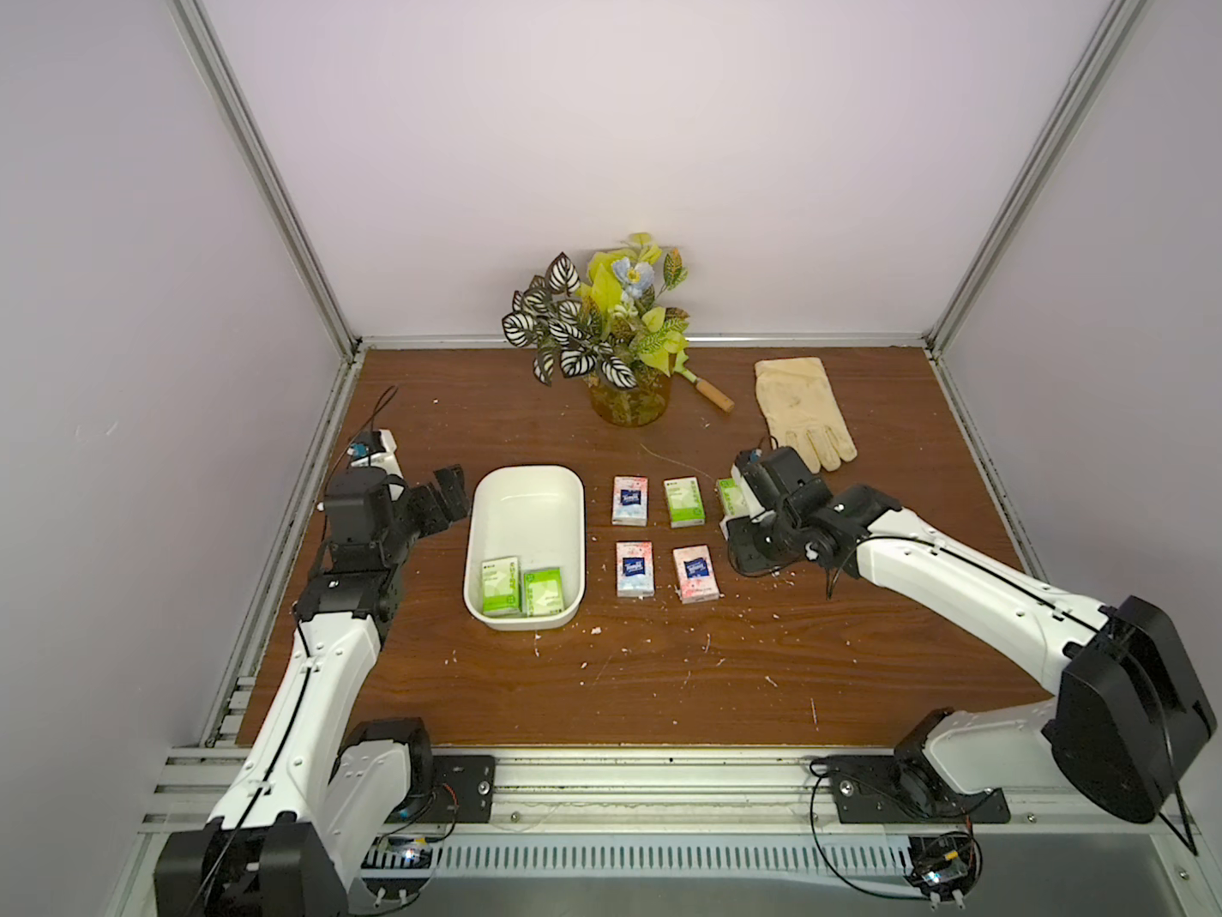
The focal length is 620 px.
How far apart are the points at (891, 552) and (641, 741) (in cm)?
43.1
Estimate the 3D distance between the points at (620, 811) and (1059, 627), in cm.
53.6
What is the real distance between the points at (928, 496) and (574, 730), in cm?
66.2
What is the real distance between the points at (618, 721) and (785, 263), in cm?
80.0
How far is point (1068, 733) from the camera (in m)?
0.439
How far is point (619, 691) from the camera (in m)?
0.825
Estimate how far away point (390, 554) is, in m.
0.659
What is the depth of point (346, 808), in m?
0.534
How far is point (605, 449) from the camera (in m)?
1.096
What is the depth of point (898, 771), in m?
0.666
